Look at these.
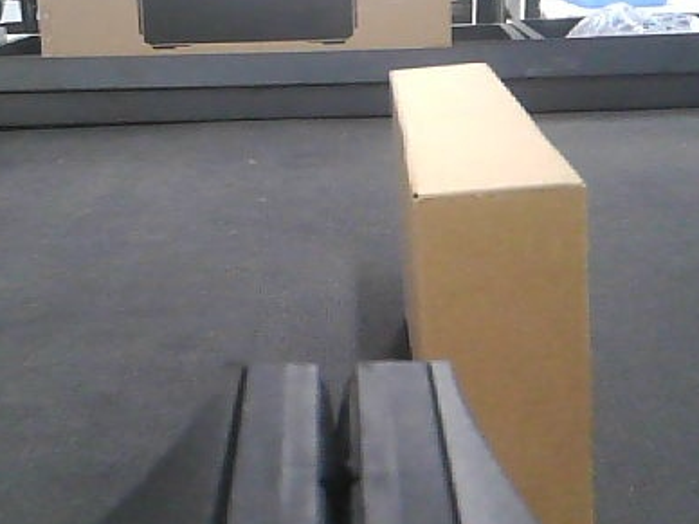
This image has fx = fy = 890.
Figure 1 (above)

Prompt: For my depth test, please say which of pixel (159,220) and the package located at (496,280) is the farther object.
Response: pixel (159,220)

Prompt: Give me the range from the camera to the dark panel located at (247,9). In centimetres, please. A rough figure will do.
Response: 101 centimeters

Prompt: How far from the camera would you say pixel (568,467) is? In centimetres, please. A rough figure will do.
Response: 32 centimeters

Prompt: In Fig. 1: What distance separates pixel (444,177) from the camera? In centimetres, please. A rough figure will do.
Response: 29 centimeters

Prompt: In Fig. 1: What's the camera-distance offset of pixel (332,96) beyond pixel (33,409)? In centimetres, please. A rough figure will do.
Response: 55 centimeters

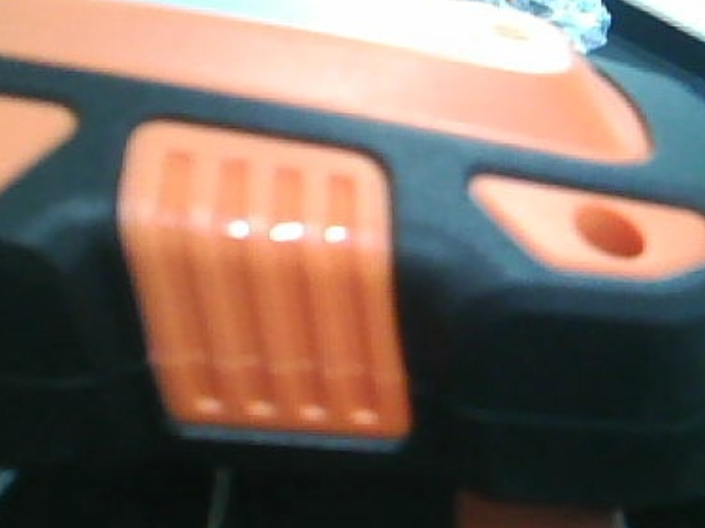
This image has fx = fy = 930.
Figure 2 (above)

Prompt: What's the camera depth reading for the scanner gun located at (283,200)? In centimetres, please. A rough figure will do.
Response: 7 centimeters

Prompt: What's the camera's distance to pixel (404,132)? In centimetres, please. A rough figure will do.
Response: 7 centimeters

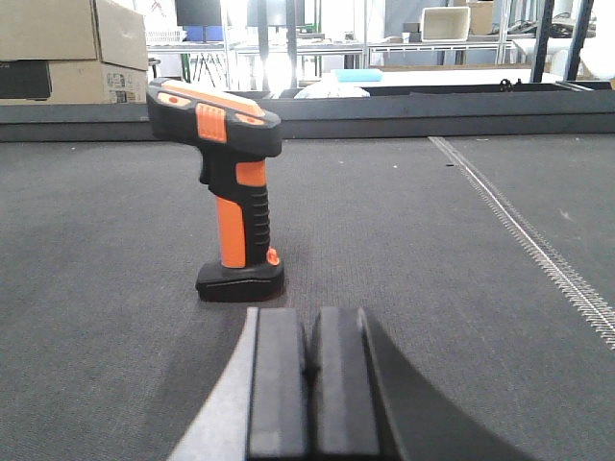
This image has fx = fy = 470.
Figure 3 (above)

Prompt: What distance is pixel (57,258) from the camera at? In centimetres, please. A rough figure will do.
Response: 50 centimeters

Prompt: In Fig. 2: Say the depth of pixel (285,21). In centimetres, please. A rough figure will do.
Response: 8 centimeters

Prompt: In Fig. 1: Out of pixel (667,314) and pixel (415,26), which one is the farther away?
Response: pixel (415,26)

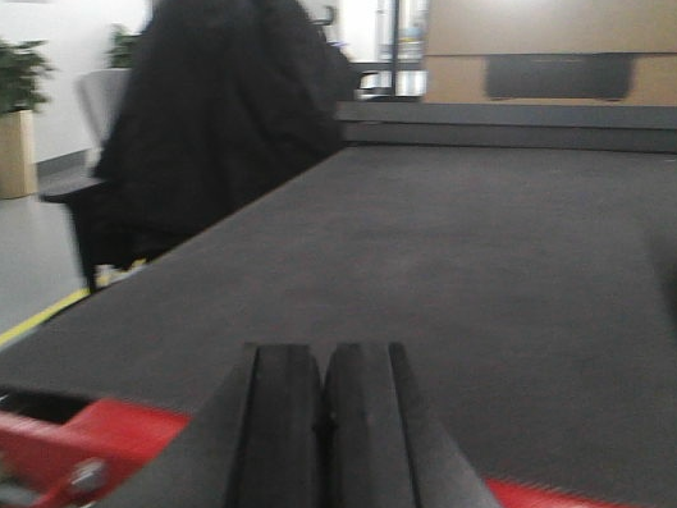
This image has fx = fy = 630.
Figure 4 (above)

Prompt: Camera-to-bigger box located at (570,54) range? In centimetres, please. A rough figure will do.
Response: 111 centimeters

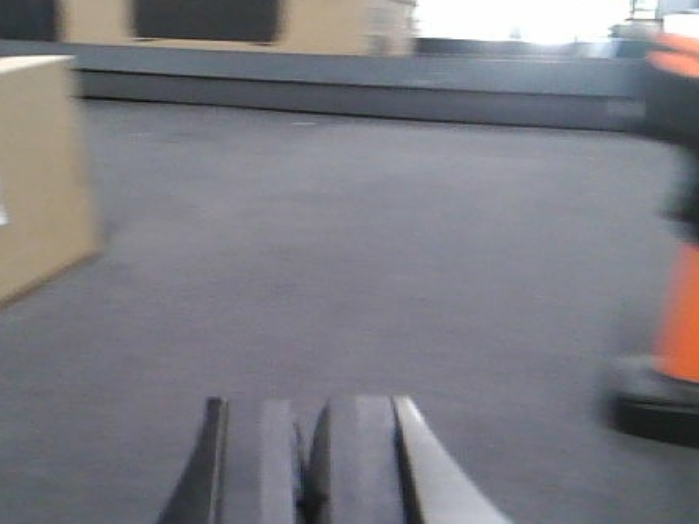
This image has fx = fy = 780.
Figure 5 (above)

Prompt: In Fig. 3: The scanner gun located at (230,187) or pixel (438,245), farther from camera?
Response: pixel (438,245)

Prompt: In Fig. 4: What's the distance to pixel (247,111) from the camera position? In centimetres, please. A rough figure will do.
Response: 143 centimeters

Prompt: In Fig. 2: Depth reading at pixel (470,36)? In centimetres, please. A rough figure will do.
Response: 9 centimeters

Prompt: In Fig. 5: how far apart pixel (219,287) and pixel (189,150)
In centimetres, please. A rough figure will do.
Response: 40 centimeters

